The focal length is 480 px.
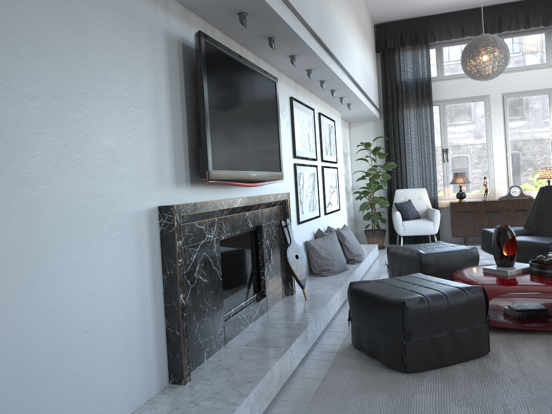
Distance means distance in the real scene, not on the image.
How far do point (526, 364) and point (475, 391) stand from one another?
450 mm

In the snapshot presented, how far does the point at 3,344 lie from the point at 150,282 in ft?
2.31

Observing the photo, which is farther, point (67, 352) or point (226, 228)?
point (226, 228)

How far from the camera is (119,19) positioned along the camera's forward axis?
6.12ft

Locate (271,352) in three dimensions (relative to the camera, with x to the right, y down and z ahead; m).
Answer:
(-0.02, 0.81, 2.36)

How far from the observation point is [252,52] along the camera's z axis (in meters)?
3.23

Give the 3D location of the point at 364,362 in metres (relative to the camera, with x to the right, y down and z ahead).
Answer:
(0.48, 0.94, 2.56)

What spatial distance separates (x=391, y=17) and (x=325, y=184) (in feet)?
10.6

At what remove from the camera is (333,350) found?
9.10 feet

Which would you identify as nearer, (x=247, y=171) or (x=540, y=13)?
(x=247, y=171)

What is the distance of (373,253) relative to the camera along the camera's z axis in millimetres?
5701

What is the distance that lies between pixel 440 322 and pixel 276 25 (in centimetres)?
183

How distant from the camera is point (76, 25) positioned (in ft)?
5.36

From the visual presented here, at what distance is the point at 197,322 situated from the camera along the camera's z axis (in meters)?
2.25

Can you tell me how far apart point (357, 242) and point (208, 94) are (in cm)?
302

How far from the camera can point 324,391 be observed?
2.23m

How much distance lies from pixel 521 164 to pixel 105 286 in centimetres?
645

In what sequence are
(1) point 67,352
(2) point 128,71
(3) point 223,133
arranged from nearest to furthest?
(1) point 67,352, (2) point 128,71, (3) point 223,133

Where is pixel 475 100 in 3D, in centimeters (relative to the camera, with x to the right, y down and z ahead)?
(285, -125, 682)

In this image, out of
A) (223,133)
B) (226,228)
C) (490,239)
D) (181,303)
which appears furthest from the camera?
(490,239)

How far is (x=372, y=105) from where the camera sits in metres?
6.41

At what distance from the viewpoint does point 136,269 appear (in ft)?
6.15

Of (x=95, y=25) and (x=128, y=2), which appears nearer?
(x=95, y=25)
